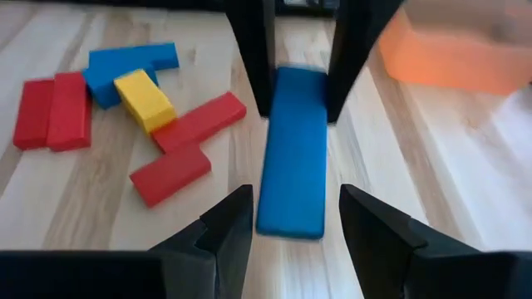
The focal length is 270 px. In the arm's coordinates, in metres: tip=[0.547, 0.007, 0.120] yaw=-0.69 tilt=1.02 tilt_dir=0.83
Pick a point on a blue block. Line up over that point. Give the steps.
Blue block: pixel (291, 216)
Spot straight below the gripper: (296, 196)
Offset right in the image ≈ -0.004 m
Offset up in the image ≈ -0.012 m
Image right, in the arm's axes = (cos(yaw), sin(yaw)) = (cos(-0.69), sin(-0.69)) = (0.771, -0.637)
Image up, in the arm's axes = (-sin(yaw), cos(yaw)) = (0.637, 0.771)
Move = offset right * image right + offset up * image up = -0.004 * (0.771, -0.637) + (-0.012) * (0.637, 0.771) = (-0.011, -0.007) m
New position = tip + move = (0.547, 0.007) + (-0.011, -0.007) = (0.536, 0.000) m
Length of the move = sqrt((-0.011)^2 + (-0.007)^2) = 0.013 m
Lined up already (within 0.02 m)? 0.013 < 0.02, so yes
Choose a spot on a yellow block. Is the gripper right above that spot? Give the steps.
Yellow block: pixel (146, 102)
Spot straight below the gripper: (296, 196)
Offset right in the image ≈ -0.116 m
Offset up in the image ≈ 0.128 m
Image right, in the arm's axes = (cos(yaw), sin(yaw)) = (cos(-0.69), sin(-0.69)) = (0.771, -0.637)
Image up, in the arm's axes = (-sin(yaw), cos(yaw)) = (0.637, 0.771)
Move = offset right * image right + offset up * image up = -0.116 * (0.771, -0.637) + 0.128 * (0.637, 0.771) = (-0.008, 0.173) m
New position = tip + move = (0.547, 0.007) + (-0.008, 0.173) = (0.539, 0.180) m
Length of the move = sqrt((-0.008)^2 + 0.173^2) = 0.173 m
Lined up (within 0.02 m)? 0.173 >= 0.02, so no
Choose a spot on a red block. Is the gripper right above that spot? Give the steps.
Red block: pixel (217, 115)
Spot straight below the gripper: (296, 196)
Offset right in the image ≈ -0.054 m
Offset up in the image ≈ 0.133 m
Image right, in the arm's axes = (cos(yaw), sin(yaw)) = (cos(-0.69), sin(-0.69)) = (0.771, -0.637)
Image up, in the arm's axes = (-sin(yaw), cos(yaw)) = (0.637, 0.771)
Move = offset right * image right + offset up * image up = -0.054 * (0.771, -0.637) + 0.133 * (0.637, 0.771) = (0.043, 0.137) m
New position = tip + move = (0.547, 0.007) + (0.043, 0.137) = (0.590, 0.144) m
Length of the move = sqrt(0.043^2 + 0.137^2) = 0.144 m
Lined up (within 0.02 m)? 0.144 >= 0.02, so no
